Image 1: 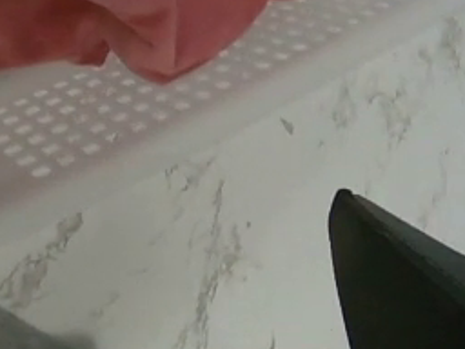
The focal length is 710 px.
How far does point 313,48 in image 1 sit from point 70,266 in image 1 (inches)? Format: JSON {"estimate_in": 6}
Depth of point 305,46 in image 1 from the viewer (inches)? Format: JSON {"estimate_in": 12}
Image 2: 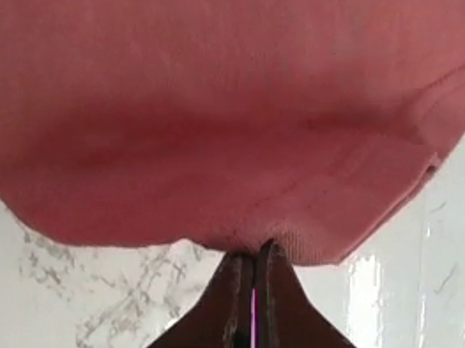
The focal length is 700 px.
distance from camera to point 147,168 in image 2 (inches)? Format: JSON {"estimate_in": 7}
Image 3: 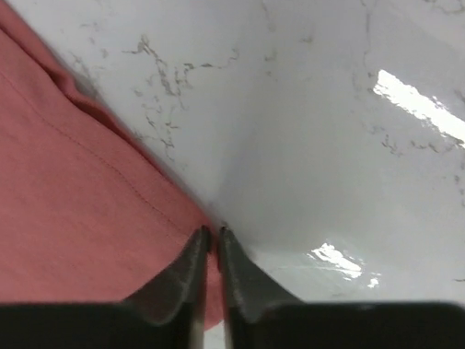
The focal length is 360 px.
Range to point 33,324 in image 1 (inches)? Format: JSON {"estimate_in": 14}
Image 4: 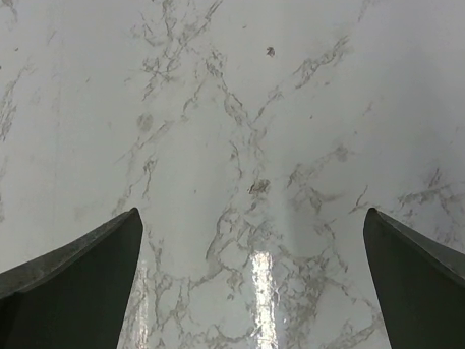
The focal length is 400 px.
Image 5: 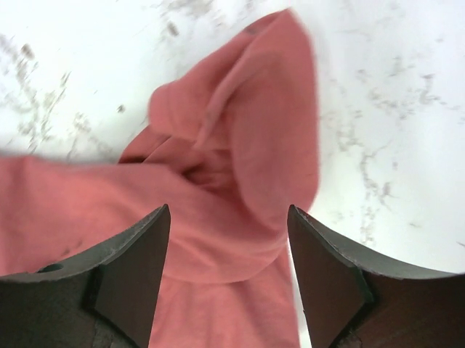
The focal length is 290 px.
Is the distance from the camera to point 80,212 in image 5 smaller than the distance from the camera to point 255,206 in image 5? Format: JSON {"estimate": false}
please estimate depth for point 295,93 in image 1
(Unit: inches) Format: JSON {"estimate_in": 12}
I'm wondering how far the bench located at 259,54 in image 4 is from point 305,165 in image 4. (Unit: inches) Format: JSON {"estimate_in": 3}
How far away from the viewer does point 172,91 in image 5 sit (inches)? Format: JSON {"estimate_in": 8}
